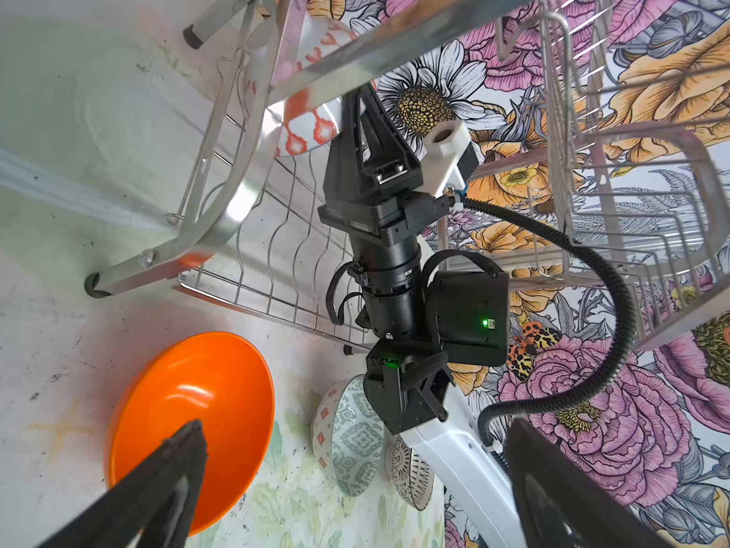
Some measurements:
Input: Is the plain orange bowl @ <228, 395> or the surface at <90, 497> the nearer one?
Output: The surface at <90, 497>.
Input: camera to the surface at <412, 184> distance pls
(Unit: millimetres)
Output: Roughly 239 mm.
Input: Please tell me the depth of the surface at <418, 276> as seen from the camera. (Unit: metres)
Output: Roughly 0.27 m.
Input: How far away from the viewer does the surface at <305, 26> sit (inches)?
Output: Roughly 8 in.
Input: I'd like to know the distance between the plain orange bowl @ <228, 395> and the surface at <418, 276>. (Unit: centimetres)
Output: Roughly 18 cm.
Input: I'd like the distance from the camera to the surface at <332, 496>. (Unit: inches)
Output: Roughly 16 in.
